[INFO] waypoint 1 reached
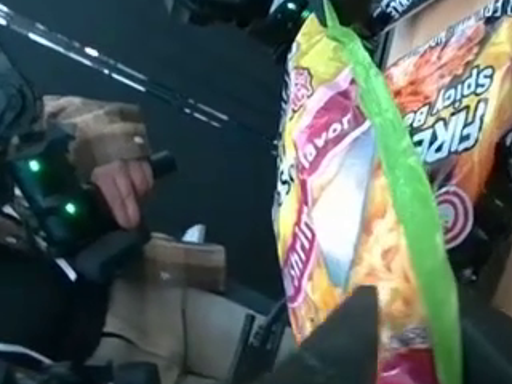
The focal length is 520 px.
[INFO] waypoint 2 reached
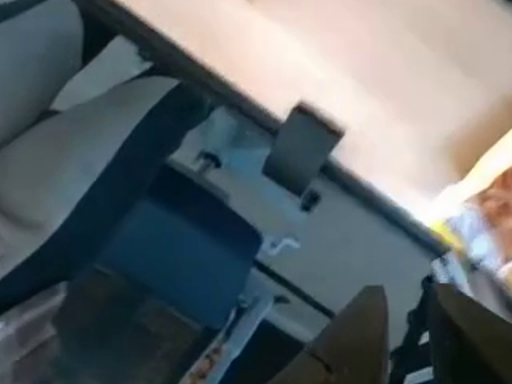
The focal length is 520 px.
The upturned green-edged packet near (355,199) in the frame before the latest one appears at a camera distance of 116 millimetres.
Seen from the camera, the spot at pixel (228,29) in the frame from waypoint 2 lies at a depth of 228 millimetres.
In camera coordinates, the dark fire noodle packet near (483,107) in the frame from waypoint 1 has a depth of 165 millimetres.
